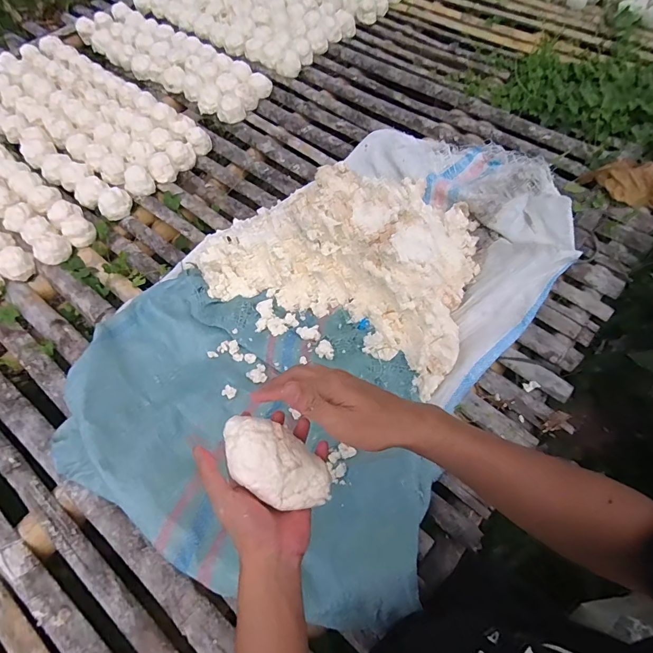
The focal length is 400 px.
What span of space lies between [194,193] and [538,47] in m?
1.000

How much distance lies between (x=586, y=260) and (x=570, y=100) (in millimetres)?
444

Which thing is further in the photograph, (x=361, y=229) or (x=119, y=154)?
(x=119, y=154)

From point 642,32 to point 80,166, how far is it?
154.6cm

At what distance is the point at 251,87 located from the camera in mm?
1097

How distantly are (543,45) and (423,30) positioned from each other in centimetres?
37.1

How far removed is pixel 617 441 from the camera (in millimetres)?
1113

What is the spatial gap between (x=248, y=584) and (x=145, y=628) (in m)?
0.382

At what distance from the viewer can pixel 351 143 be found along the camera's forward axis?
1037 mm

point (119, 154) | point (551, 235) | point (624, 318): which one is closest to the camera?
point (551, 235)

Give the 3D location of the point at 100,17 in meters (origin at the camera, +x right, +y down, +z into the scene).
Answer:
(-0.728, -0.995, 1.276)

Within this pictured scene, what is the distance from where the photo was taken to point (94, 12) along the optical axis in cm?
129.9

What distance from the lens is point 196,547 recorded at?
1.816ft

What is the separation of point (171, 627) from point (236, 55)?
4.644 feet

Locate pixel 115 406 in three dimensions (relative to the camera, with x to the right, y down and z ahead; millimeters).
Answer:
(-349, 132, 657)

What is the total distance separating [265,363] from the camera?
2.502 ft

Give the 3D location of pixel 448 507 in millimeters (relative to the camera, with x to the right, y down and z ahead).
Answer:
(192, 285, 624)

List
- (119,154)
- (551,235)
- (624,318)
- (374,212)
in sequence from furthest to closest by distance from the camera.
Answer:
1. (624,318)
2. (119,154)
3. (551,235)
4. (374,212)

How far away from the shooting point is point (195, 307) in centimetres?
79.5

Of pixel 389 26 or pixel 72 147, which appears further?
pixel 389 26

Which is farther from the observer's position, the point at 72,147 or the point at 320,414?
the point at 72,147

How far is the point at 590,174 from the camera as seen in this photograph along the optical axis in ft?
2.880

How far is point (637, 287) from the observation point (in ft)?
3.525
